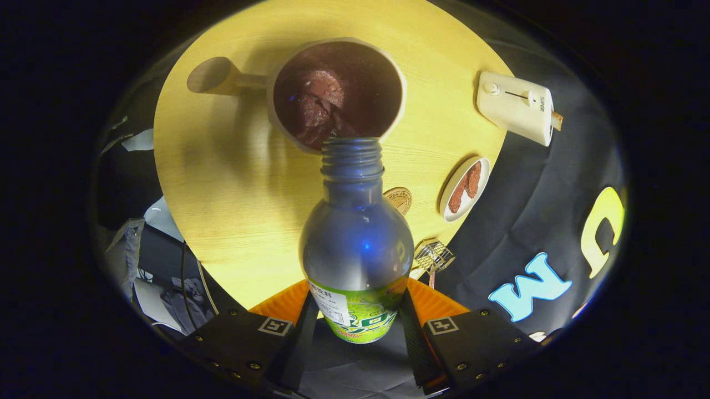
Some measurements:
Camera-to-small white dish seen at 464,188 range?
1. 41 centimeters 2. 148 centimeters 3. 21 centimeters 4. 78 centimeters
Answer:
1. 41 centimeters
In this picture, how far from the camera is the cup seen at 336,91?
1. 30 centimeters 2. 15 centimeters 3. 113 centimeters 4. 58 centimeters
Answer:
2. 15 centimeters
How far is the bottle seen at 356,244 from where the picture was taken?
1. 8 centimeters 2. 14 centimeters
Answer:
1. 8 centimeters
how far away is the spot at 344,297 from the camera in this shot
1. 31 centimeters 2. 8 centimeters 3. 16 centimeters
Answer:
2. 8 centimeters
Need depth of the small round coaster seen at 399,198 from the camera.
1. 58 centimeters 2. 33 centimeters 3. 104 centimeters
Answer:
2. 33 centimeters
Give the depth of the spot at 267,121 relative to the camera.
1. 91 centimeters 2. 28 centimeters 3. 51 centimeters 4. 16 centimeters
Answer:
4. 16 centimeters
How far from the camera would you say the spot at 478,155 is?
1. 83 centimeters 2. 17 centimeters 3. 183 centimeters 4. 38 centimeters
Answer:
4. 38 centimeters
